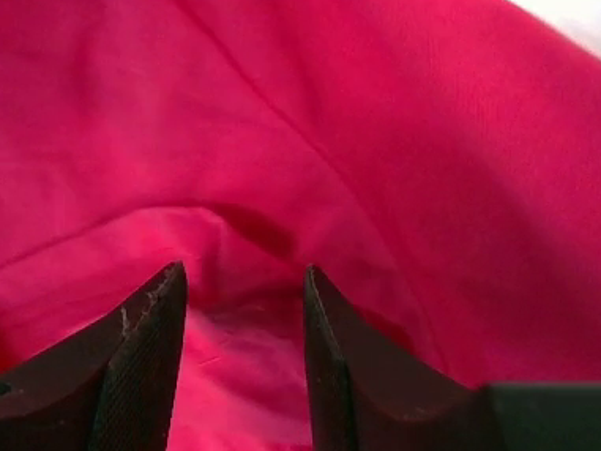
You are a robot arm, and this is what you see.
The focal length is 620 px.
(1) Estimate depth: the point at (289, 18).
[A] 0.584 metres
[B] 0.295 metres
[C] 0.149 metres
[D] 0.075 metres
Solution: C
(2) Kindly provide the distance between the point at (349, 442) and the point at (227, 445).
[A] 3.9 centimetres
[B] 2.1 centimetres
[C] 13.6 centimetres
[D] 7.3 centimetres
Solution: C
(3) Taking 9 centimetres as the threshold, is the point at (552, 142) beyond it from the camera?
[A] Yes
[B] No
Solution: A
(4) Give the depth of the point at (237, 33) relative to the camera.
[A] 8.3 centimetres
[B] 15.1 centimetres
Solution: B
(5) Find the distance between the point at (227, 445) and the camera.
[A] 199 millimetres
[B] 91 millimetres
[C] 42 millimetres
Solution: A
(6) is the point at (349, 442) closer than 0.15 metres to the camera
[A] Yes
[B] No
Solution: A
